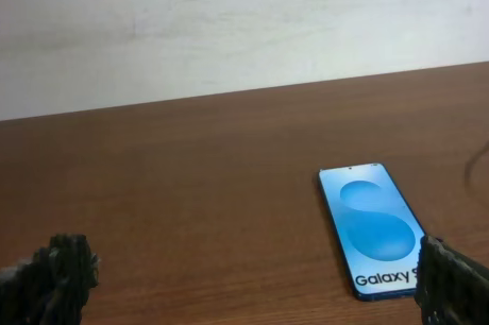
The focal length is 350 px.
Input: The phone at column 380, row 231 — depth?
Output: ~31.1 cm.
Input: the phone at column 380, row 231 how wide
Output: ~7.5 cm.
